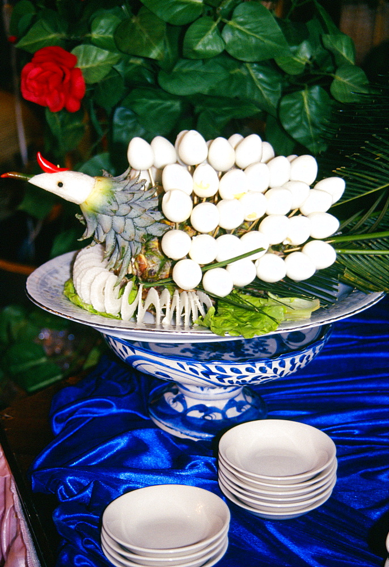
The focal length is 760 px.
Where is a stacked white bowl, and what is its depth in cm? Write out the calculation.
Location: (277, 467)
Edge pixels: (219, 462), (335, 473)
Size in the image = √((335 − 219)² + (473 − 462)²) = 117 px
True size ≈ 12.9 cm
Distance = focal length × true size / size in the image = 760 × 12.9 / 117 = 83.8 cm
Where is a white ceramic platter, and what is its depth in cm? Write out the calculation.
Location: (148, 331)
Edge pixels: (32, 300), (377, 300)
Size in the image = 377 − 32 = 345 px
True size ≈ 42.2 cm
Distance = focal length × true size / size in the image = 760 × 42.2 / 345 = 93.0 cm
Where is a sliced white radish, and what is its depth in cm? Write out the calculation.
Location: (111, 295)
Edge pixels: (110, 273), (113, 314)
Size in the image = √((113 − 110)² + (314 − 273)²) = 41 px
True size ≈ 5.2 cm
Distance = focal length × true size / size in the image = 760 × 5.2 / 41 = 96.4 cm
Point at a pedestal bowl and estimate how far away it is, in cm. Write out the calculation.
Location: (216, 377)
Edge pixels: (151, 391), (320, 350)
Size in the image = √((320 − 151)² + (391 − 350)²) = 174 px
True size ≈ 21.7 cm
Distance = focal length × true size / size in the image = 760 × 21.7 / 174 = 94.8 cm
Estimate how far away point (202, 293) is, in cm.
93.3
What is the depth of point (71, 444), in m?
0.970
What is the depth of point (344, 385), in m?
1.103
